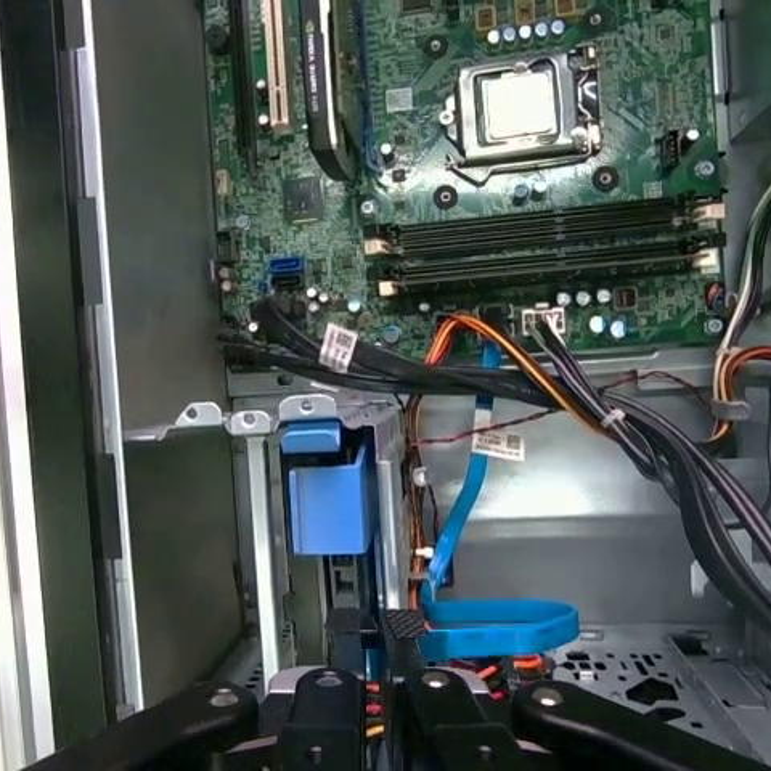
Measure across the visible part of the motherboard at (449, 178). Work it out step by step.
True size ≈ 24.6 cm
Edge pixels: (216, 178), (722, 178)
Size in pixels = 722 − 216 = 506 px
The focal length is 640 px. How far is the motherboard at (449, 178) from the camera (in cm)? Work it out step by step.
Depth = focal length × true size ÷ size in pixels = 640 × 24.6 ÷ 506 = 31.1 cm
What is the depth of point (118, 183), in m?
0.21
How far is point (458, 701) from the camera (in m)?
0.11
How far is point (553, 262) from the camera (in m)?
0.30
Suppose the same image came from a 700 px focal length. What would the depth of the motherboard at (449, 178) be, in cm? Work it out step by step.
Depth = focal length × true size ÷ size in pixels = 700 × 24.6 ÷ 506 = 34.0 cm
